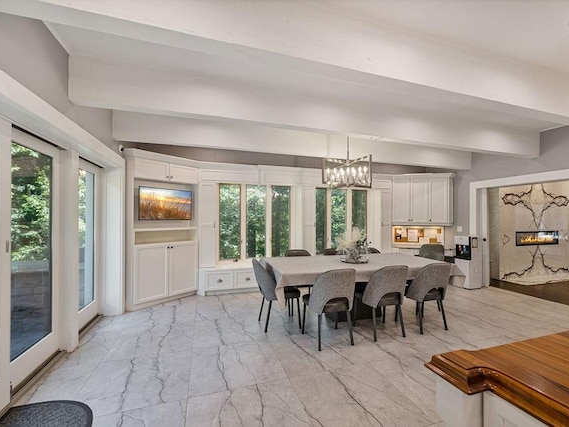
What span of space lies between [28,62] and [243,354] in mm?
3102

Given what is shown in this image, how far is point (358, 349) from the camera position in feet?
10.4

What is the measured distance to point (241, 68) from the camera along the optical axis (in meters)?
2.98

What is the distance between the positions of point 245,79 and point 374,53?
1.57 m

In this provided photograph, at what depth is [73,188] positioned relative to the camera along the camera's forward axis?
10.4 feet

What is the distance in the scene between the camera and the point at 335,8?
6.52 ft

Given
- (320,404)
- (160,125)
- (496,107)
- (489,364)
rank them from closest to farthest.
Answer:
1. (489,364)
2. (320,404)
3. (496,107)
4. (160,125)

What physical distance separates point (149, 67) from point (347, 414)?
3609 mm

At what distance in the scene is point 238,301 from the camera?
5.09 meters

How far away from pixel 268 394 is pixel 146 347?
65.6 inches

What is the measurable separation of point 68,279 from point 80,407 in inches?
52.4

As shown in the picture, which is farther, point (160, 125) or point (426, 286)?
point (160, 125)

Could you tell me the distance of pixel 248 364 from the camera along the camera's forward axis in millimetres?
2880

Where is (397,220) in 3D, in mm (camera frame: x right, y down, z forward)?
(2728, 168, 6859)

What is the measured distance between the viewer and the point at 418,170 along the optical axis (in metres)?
7.39

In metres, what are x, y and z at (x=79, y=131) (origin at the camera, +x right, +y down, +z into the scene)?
(-2.03, -0.81, 2.99)

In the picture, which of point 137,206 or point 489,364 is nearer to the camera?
point 489,364

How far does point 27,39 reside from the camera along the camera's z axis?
7.33 ft

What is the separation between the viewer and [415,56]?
2.27 meters

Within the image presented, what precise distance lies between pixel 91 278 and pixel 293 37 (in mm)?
4026

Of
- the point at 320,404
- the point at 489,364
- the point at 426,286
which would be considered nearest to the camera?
the point at 489,364

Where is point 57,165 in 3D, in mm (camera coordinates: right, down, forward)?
(-2283, -485, 3055)

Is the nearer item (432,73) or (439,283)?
(432,73)
